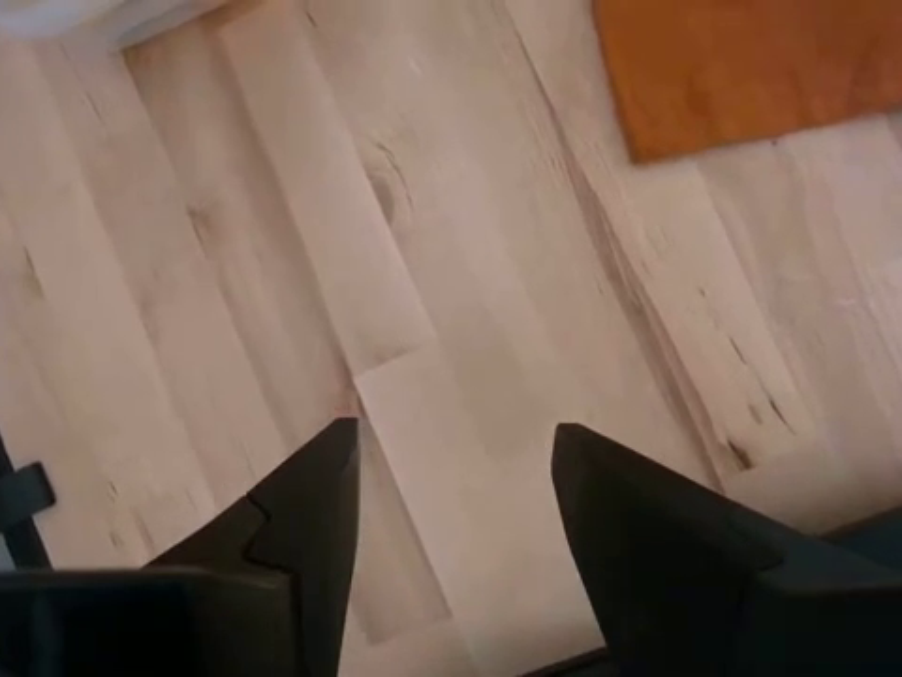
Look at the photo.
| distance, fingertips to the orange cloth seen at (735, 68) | 257mm |
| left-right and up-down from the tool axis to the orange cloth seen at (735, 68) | right 144mm, up 76mm |
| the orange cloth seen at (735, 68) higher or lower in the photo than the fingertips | higher |
